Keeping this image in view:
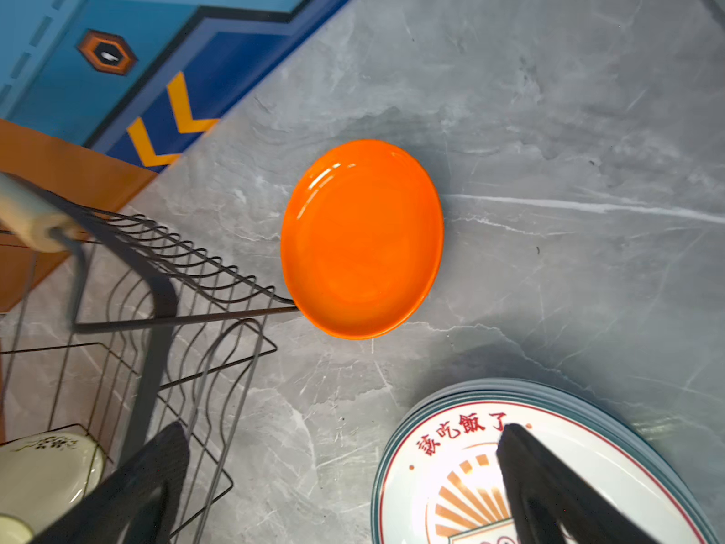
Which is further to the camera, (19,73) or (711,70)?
(19,73)

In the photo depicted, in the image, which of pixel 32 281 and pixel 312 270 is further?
pixel 32 281

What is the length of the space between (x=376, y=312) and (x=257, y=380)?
0.160 m

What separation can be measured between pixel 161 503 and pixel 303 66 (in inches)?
13.92

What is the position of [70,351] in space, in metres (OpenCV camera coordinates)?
(-0.491, 0.125, 0.493)

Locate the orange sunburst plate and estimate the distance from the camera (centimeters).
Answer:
(441, 454), 21.1 centimeters

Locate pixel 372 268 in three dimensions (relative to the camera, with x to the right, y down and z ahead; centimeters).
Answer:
(0.7, -0.3, 26.3)

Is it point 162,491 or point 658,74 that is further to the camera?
point 658,74

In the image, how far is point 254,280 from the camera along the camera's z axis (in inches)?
12.76

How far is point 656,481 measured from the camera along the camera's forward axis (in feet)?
0.527

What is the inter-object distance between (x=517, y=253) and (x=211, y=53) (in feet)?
1.173

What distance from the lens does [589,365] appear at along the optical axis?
20.8 centimetres

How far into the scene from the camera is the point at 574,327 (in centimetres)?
21.2

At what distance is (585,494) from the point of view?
70 millimetres

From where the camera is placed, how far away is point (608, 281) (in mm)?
206

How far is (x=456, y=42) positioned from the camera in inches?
9.98

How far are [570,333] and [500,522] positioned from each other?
0.394 feet

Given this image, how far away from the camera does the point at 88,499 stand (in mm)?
63
